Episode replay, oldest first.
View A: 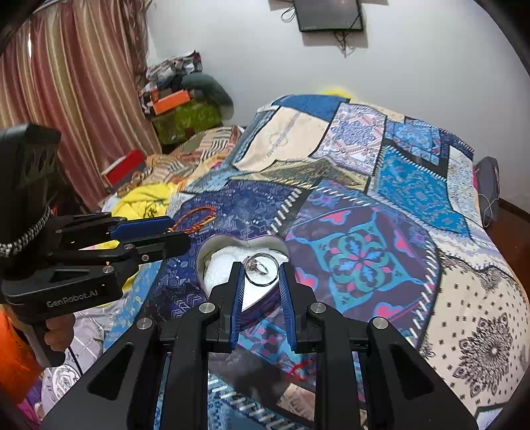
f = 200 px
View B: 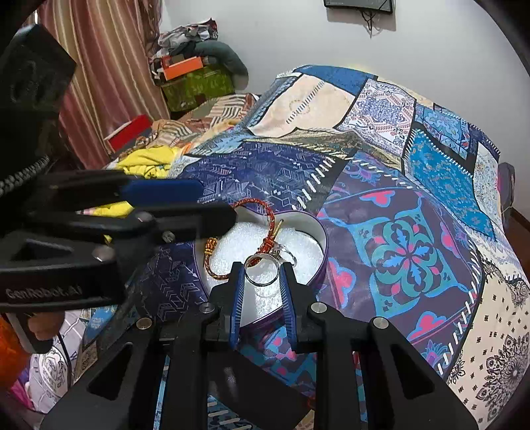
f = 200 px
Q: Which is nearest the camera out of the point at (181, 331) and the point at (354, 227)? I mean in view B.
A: the point at (181, 331)
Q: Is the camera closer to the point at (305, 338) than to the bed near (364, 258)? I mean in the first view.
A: yes
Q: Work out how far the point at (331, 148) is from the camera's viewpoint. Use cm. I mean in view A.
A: 49.1cm
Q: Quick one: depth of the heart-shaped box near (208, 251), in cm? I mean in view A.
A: 22.1cm
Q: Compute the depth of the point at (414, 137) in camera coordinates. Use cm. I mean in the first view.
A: 43.6cm
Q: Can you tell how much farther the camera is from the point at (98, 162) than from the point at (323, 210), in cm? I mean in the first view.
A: 102.9cm
